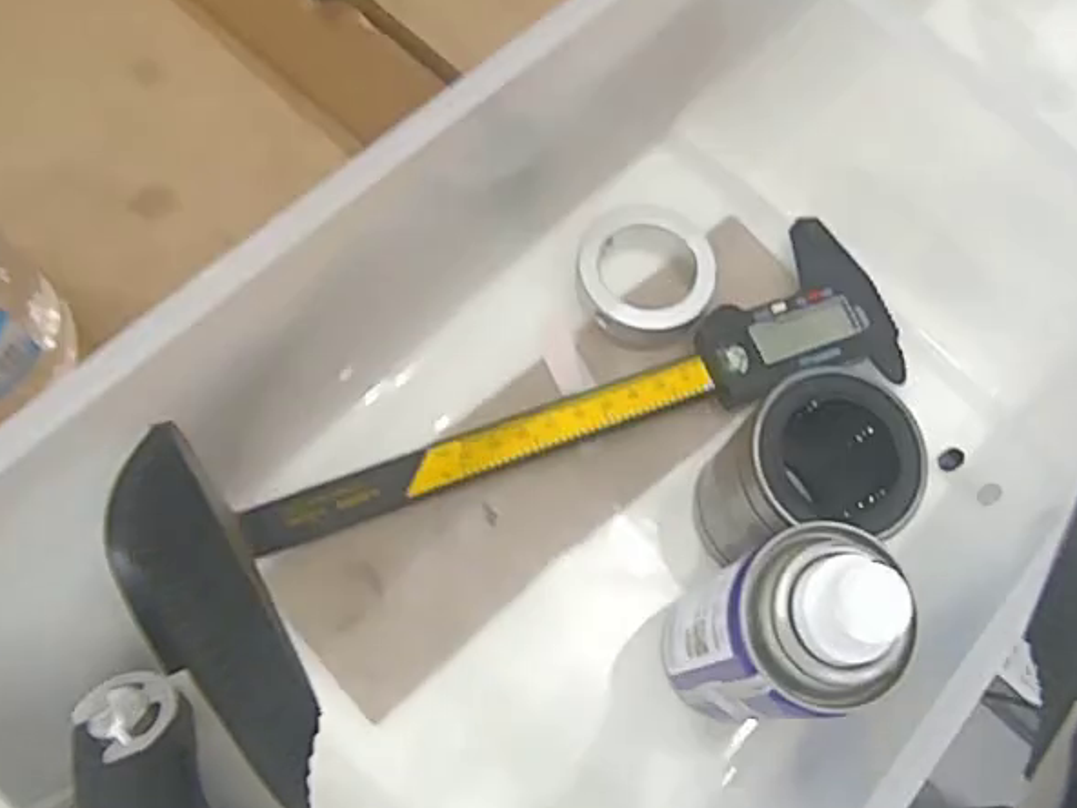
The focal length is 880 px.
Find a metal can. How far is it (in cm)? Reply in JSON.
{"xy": [806, 628], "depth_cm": 18.6}
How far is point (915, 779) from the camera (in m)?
0.184
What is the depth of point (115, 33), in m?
0.325
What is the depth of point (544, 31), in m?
0.238
